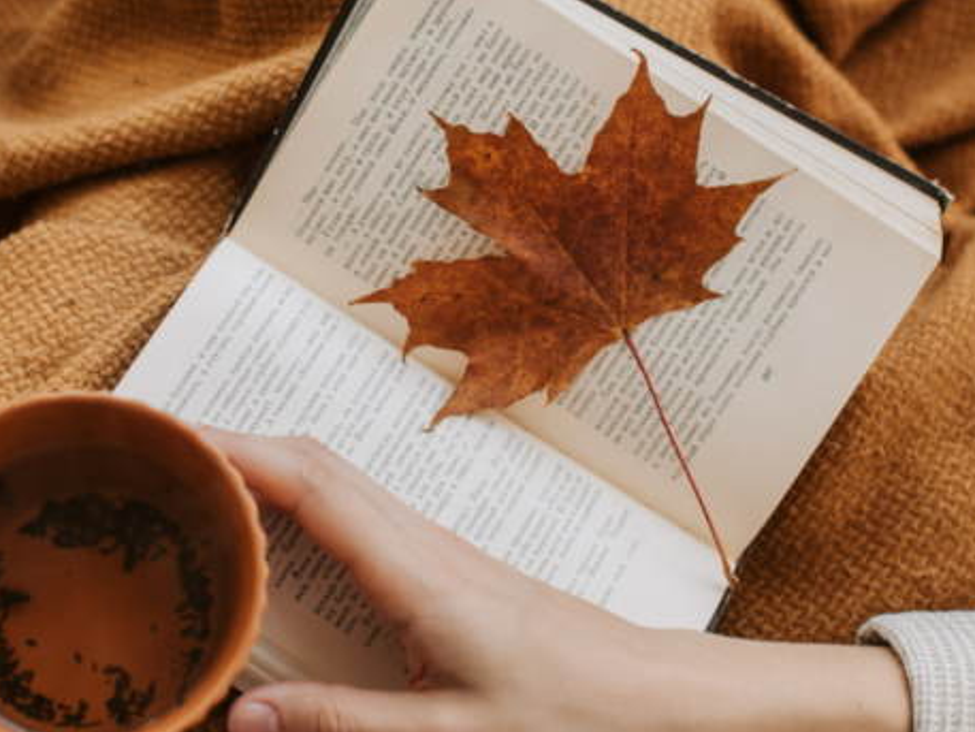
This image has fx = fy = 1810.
Question: Give me the depth of the open book. [millimeters]
Answer: 497 millimeters

Question: Please tell me the depth of the terracotta mug as seen from the camera. [millimeters]
Answer: 432 millimeters

Question: The book page at [562, 99] is how far from the camera in millimeters?
Answer: 498 millimeters

Question: At what distance from the camera does the surface at [137, 564] appear in millimeters?
Answer: 434 millimeters

Question: So how far is the book page at [562, 99] from the terracotta mug at [73, 581] in millimeters?
Answer: 184 millimeters

Question: The open book at [600, 432] to the surface at [137, 564], how far in millimeters?
Answer: 136 millimeters

Question: Give me the depth of the surface at [598, 193]. [millimeters]
Answer: 485 millimeters

Question: What distance is there between the surface at [730, 233] and the surface at [598, 193] in millimeters?
Answer: 38 millimeters

